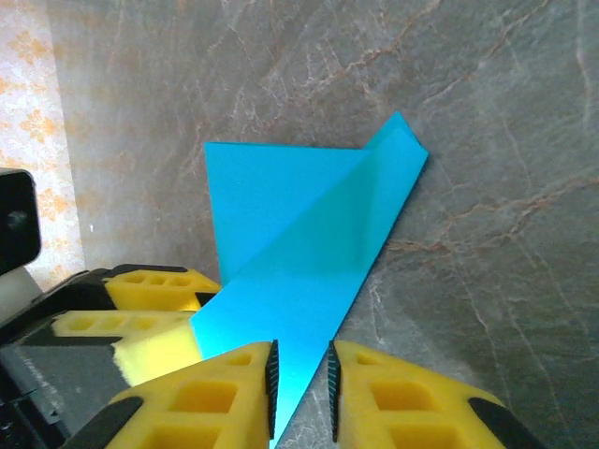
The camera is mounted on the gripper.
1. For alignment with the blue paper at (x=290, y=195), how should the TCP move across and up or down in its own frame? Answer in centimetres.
left 0.5 cm, then up 2.8 cm
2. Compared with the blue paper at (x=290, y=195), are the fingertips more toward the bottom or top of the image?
bottom
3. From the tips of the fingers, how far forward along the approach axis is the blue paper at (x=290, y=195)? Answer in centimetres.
~4.2 cm
